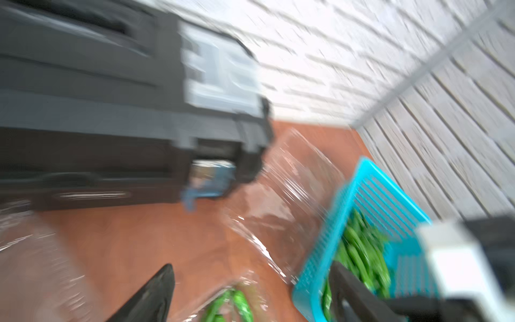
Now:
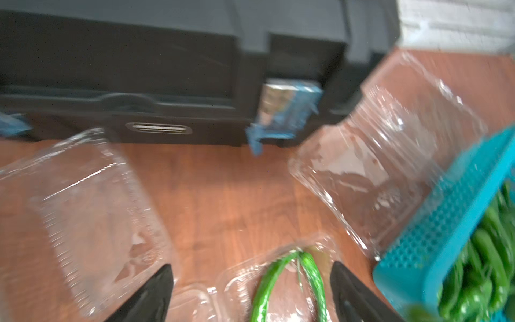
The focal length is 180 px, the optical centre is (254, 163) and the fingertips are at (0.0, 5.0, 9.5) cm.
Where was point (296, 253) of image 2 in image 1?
[228, 292]
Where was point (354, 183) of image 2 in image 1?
[273, 223]
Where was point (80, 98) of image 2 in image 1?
[19, 179]
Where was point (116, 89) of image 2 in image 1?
[57, 170]
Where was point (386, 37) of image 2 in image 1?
[265, 138]
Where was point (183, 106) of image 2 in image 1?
[124, 180]
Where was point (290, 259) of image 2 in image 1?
[223, 299]
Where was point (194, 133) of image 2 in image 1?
[132, 196]
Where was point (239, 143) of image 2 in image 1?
[175, 201]
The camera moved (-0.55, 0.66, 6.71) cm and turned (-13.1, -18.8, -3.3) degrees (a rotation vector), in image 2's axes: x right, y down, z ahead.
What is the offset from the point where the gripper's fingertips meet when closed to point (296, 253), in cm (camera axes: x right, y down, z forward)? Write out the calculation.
Match in image 1: (228, 292)
Lens distortion: small, but non-square pixels can throw off triangulation
Depth ≈ 22.6 cm
Right of the camera ≈ 5.2 cm
Down from the camera ≈ 10.6 cm
From the fingertips = (right, down, depth) - fingertips = (5.2, 10.6, 22.6) - (0.0, 5.0, 9.5) = (5.2, 5.6, 13.1) cm
Would closing now pinch that exact spot? no
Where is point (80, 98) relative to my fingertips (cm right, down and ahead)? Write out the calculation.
Match in image 1: (19, 179)
Lens distortion: small
Without the rotation = (19, 179) rotated by (13.1, 18.8, 3.3) degrees = (133, 130)
Shift in x = 133 - 80 = 53 px
Pixels from centre = 133 - 254 = -121 px
Depth = (focal length * move right - pixels from centre * move ahead) / shift = (180 * (-0.55) - (-121) * 6.71) / 53 = (-99 - (-811.91)) / 53 = 712.91 / 53 = 13.5 cm
Right of the camera ≈ -13.1 cm
Down from the camera ≈ -4.5 cm
From the fingertips = (right, down, depth) - fingertips = (-13.1, -4.5, 13.5) - (0.0, 5.0, 9.5) = (-13.1, -9.5, 4.0) cm
Would closing now pinch that exact spot? no
